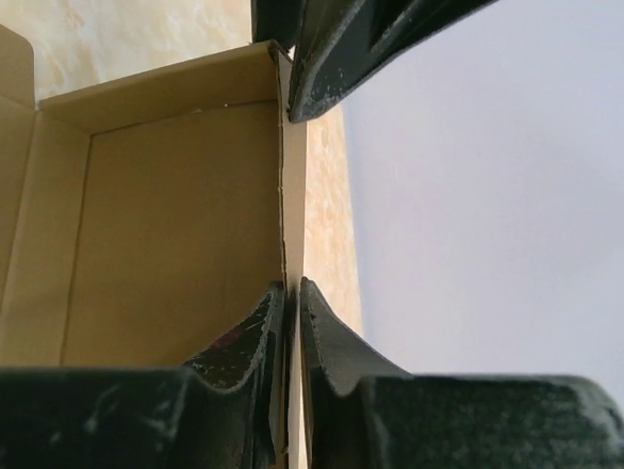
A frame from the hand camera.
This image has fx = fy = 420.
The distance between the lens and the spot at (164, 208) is 18.5 centimeters.
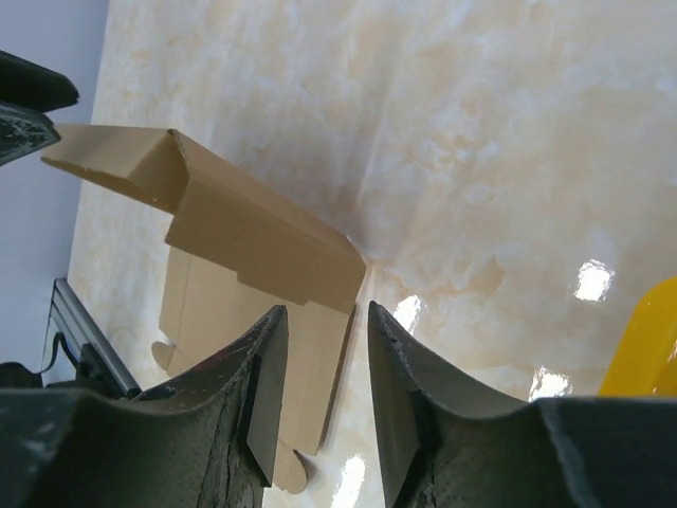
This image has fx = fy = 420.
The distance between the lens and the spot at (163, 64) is 47.7 centimeters.
